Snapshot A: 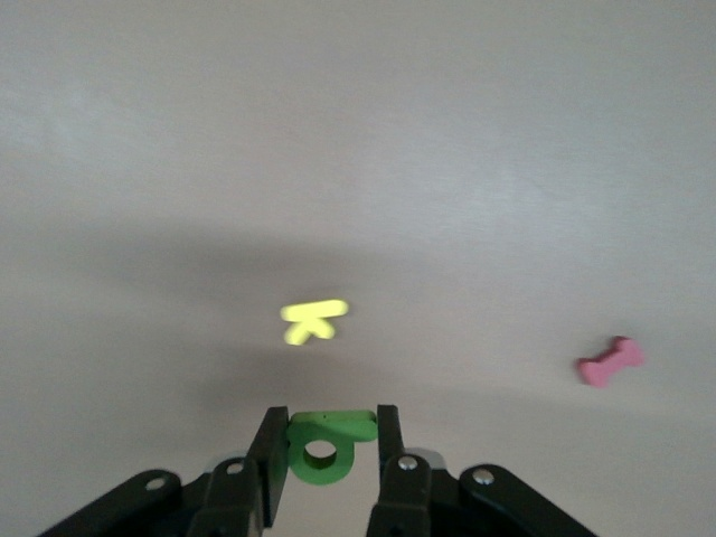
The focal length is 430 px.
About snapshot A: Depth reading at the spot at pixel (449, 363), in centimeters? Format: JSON {"value_cm": 24.6}
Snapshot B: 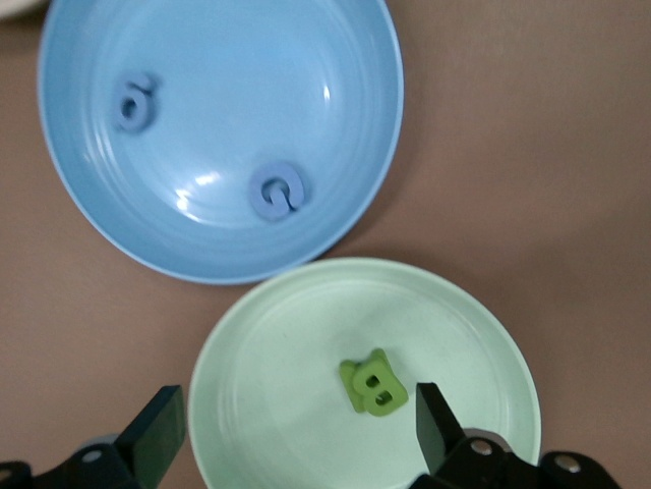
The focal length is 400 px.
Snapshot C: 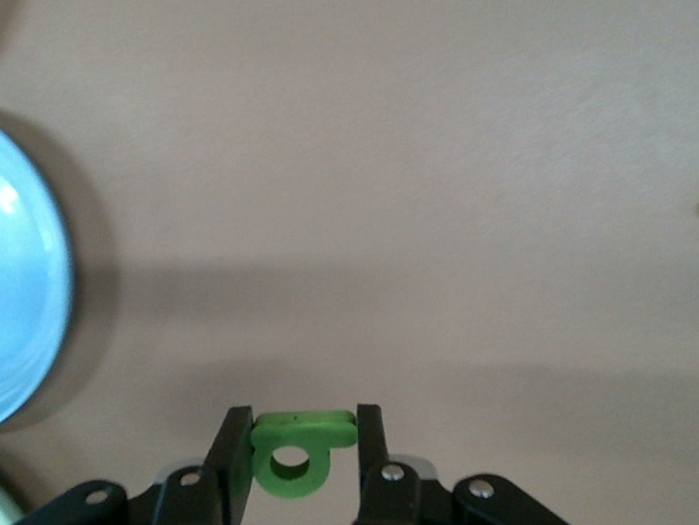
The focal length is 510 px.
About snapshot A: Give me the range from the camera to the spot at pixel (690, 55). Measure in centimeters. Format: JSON {"value_cm": 22.5}
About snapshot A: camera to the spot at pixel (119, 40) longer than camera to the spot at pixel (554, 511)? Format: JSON {"value": true}
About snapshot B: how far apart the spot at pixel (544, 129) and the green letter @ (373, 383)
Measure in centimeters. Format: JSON {"value_cm": 17.1}
